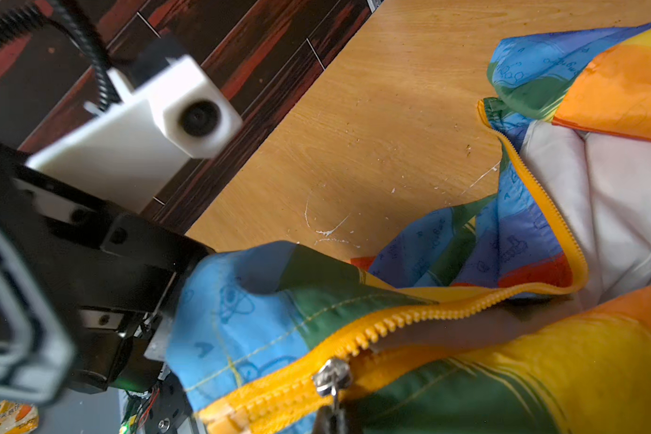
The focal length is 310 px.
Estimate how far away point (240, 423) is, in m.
0.097
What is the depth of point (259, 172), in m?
0.595
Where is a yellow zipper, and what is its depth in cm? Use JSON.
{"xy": [278, 399], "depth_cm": 9.5}
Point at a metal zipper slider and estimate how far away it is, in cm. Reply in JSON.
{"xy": [331, 379], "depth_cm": 8.6}
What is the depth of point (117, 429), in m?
0.456
